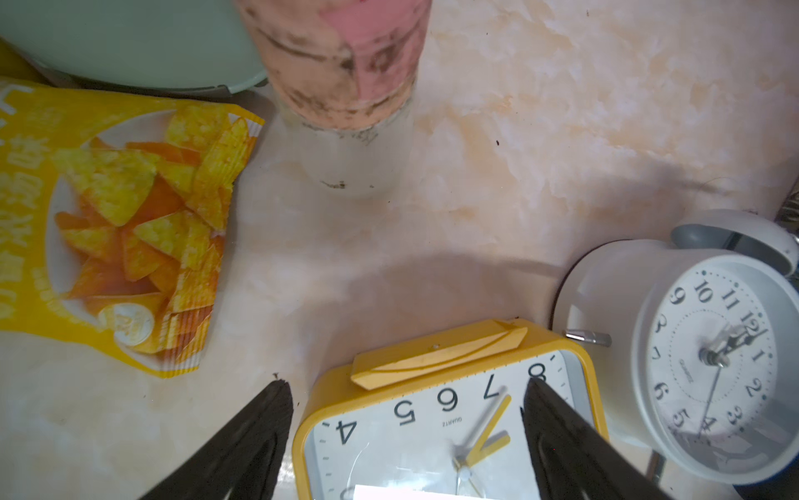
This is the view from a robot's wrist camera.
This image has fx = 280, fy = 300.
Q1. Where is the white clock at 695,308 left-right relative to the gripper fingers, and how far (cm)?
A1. 14.4 centimetres right

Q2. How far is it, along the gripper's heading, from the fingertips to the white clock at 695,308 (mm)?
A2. 45 millimetres

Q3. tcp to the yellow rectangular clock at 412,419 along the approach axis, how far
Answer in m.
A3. 0.024 metres

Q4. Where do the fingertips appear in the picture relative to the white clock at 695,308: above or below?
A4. below

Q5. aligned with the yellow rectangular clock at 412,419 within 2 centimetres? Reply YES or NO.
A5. NO

